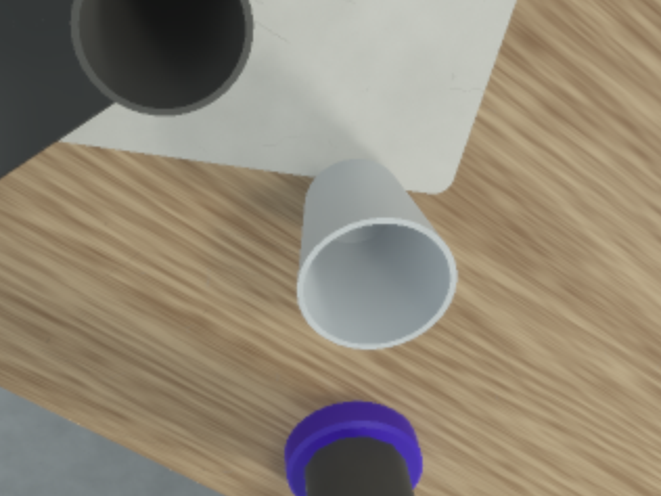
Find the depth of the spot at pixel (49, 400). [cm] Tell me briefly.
The spot at pixel (49, 400) sits 56.8 centimetres from the camera.
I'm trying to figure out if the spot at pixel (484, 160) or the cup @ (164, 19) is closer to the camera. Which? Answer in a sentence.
Of the spot at pixel (484, 160) and the cup @ (164, 19), the shallower in depth is the cup @ (164, 19).
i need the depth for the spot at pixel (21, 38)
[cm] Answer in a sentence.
The range from the camera to the spot at pixel (21, 38) is 43.5 centimetres.
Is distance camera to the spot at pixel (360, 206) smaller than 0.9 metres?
Yep
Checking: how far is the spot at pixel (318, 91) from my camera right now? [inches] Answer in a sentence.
Measured from the camera, the spot at pixel (318, 91) is 18.8 inches away.
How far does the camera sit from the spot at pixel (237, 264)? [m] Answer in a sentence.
The spot at pixel (237, 264) appears at a camera distance of 0.530 metres.
